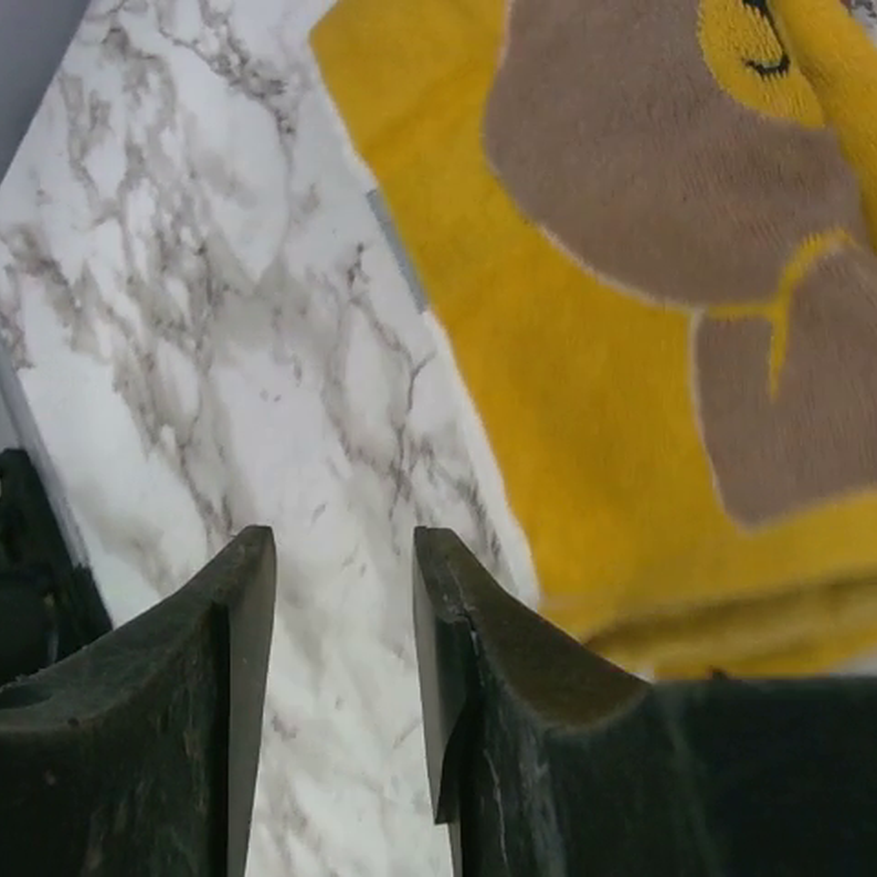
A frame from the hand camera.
Prompt: please estimate depth for the towel located at (813, 461)
[centimetres] No need to be exact.
Response: 16 centimeters

Prompt: how much to nudge the hand left or right for the towel located at (813, 461)
[centimetres] No need to be exact.
Response: right by 10 centimeters

